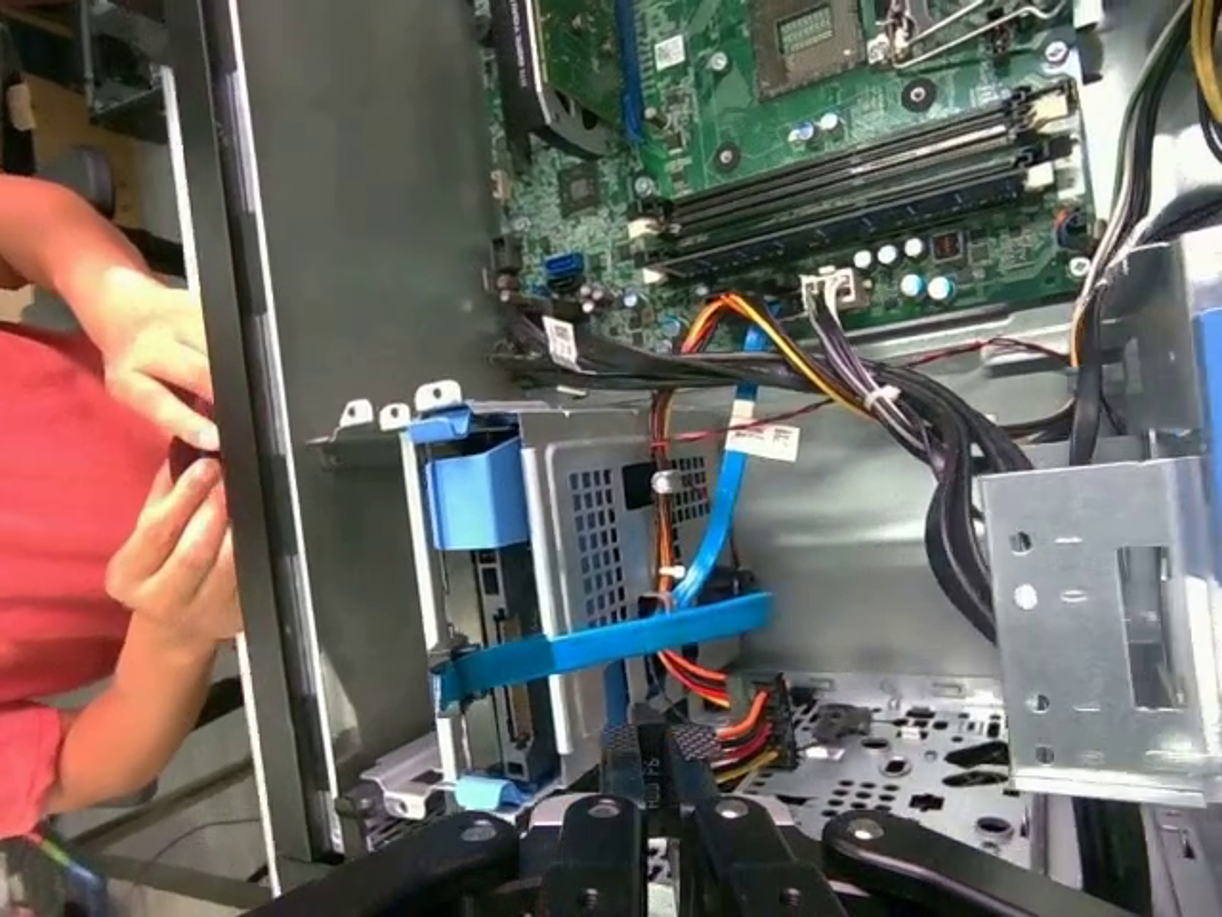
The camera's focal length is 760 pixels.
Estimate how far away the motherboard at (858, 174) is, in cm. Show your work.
True span ≈ 24.9 cm
Edges: (493, 174), (1085, 174)
Span in pixels = 1085 - 493 = 592 px
Depth = focal length × true span / span in pixels = 760 × 24.9 / 592 = 32.0 cm
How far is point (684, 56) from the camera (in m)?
0.32
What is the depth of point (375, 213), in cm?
29.8
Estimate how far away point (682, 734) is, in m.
0.15
